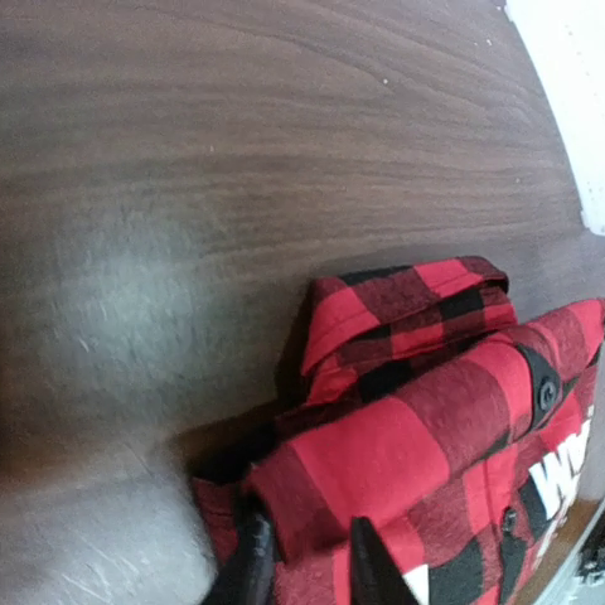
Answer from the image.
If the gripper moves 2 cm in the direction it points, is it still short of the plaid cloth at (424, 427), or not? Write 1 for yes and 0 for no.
1

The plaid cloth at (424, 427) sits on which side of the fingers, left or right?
Right.

